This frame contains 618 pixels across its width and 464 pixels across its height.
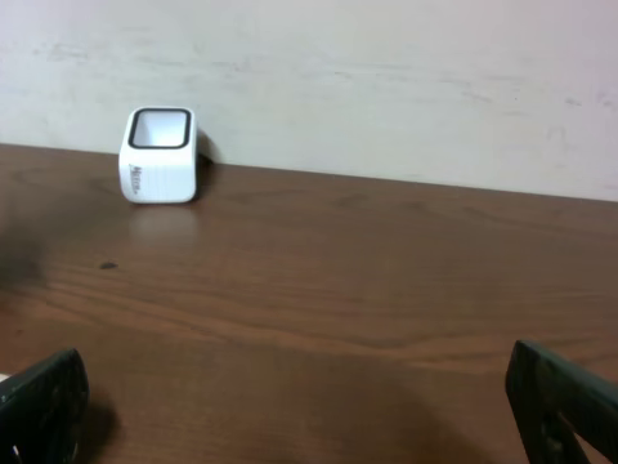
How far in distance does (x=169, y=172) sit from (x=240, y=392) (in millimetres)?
280

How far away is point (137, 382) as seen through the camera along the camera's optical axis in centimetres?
28.1

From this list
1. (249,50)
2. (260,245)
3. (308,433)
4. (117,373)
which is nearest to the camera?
(308,433)

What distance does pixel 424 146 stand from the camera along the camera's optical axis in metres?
0.567

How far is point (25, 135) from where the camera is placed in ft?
2.010

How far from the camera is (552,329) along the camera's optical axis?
35.7cm

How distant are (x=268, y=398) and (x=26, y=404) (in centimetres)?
22.4

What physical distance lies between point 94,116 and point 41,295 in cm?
33.8

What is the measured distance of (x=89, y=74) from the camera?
1.820 feet

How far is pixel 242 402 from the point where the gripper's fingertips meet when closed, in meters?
0.200

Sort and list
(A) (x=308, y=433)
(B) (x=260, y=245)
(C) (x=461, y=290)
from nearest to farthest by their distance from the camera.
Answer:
(A) (x=308, y=433) → (C) (x=461, y=290) → (B) (x=260, y=245)

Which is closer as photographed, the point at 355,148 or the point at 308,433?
the point at 308,433

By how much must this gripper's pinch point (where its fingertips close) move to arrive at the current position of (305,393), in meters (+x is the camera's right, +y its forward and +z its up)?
(0.002, 0.189, -0.075)

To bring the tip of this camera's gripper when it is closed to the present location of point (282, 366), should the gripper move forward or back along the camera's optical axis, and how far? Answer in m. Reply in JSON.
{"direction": "forward", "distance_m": 0.207}

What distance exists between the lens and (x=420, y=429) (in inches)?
10.53

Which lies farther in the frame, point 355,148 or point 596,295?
point 355,148

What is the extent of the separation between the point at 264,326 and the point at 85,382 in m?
0.245

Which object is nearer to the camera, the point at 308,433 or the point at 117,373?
the point at 308,433

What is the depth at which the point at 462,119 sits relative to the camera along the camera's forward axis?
0.544 meters

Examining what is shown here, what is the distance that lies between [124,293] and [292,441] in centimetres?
19.6

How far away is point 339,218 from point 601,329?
268mm

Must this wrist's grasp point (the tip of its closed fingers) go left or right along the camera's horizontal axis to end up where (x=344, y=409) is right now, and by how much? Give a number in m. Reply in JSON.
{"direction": "right", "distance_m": 0.028}

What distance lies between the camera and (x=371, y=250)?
44.1 centimetres

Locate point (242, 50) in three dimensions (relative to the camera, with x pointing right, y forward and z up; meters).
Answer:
(-0.085, 0.523, 0.229)

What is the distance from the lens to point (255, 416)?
26.6cm

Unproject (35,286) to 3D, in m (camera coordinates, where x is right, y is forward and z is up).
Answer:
(-0.241, 0.354, -0.048)

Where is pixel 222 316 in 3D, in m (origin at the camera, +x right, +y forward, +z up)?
(-0.072, 0.341, -0.069)
